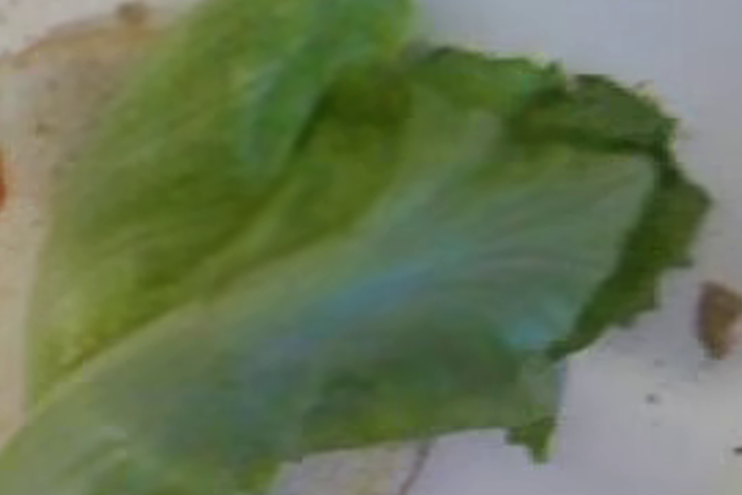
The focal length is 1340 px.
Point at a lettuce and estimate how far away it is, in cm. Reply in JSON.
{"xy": [339, 237], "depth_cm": 16.3}
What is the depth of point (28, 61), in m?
0.191
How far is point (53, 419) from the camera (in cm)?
17.7
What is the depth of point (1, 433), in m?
0.205
